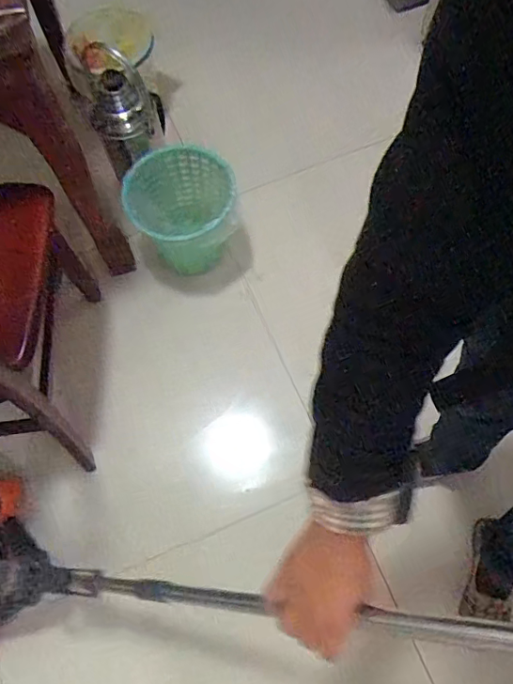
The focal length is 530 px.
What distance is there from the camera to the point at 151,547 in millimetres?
1129

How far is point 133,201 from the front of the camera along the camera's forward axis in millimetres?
1227

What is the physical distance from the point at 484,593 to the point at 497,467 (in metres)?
0.254

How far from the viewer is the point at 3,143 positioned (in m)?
0.874

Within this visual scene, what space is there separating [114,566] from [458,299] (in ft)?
3.189

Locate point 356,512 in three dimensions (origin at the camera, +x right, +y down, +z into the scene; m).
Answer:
(0.079, 0.134, 0.414)

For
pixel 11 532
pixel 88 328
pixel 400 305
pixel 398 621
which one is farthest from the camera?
pixel 88 328

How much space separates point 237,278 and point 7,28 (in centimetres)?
80.9

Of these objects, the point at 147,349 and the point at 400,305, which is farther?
the point at 147,349

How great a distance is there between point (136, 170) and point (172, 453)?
2.164ft

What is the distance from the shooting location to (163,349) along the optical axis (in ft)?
4.272

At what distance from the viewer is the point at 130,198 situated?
4.002ft

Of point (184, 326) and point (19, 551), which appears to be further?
point (184, 326)

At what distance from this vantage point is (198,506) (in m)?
1.189

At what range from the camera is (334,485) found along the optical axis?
438mm

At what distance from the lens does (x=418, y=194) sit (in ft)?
1.058

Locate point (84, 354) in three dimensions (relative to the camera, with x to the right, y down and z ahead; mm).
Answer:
(-410, 30, 1254)

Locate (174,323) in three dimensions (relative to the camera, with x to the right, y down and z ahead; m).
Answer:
(-0.204, -0.046, 1.309)

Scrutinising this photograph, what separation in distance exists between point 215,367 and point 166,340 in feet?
0.461

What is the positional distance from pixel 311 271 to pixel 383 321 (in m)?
0.952

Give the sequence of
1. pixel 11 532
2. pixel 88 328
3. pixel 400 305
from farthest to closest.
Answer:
pixel 88 328, pixel 11 532, pixel 400 305

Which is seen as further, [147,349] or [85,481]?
[147,349]

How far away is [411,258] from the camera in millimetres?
356
